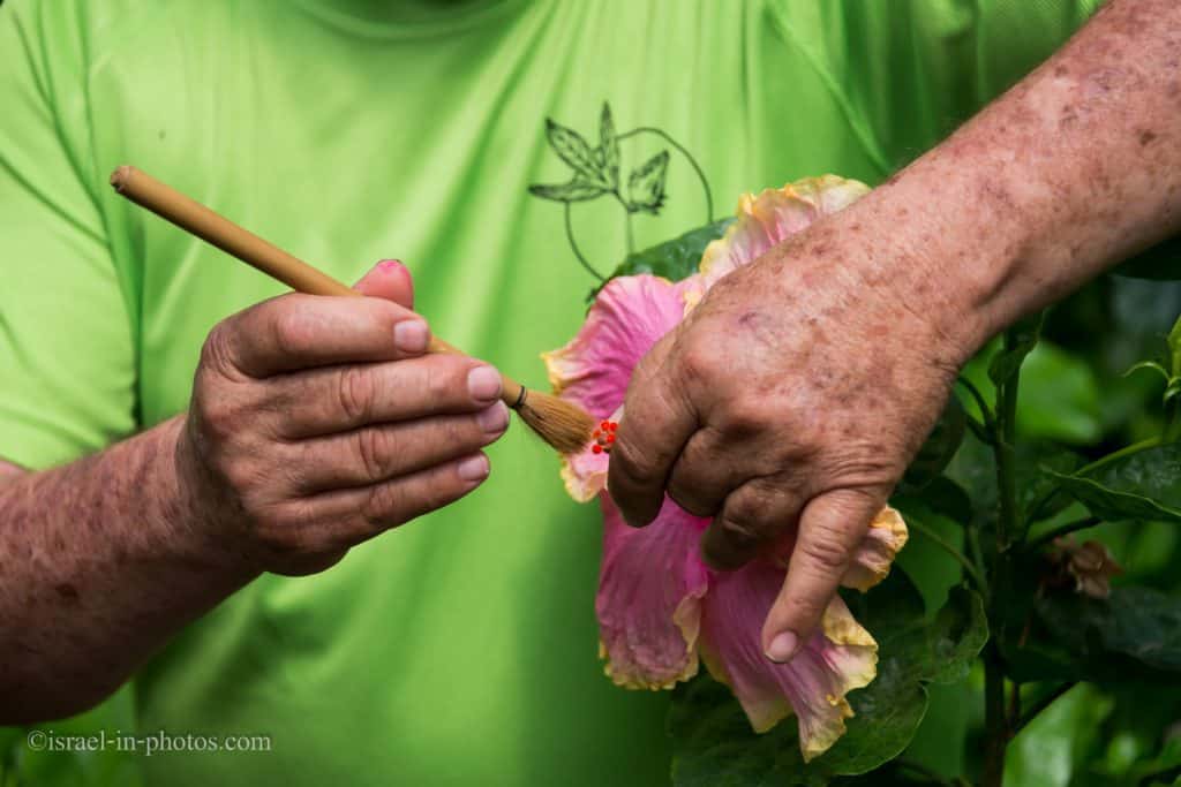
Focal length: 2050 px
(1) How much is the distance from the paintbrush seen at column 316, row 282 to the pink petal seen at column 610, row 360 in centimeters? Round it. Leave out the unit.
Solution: 10
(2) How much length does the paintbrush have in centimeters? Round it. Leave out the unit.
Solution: 17
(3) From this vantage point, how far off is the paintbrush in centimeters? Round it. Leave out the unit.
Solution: 67
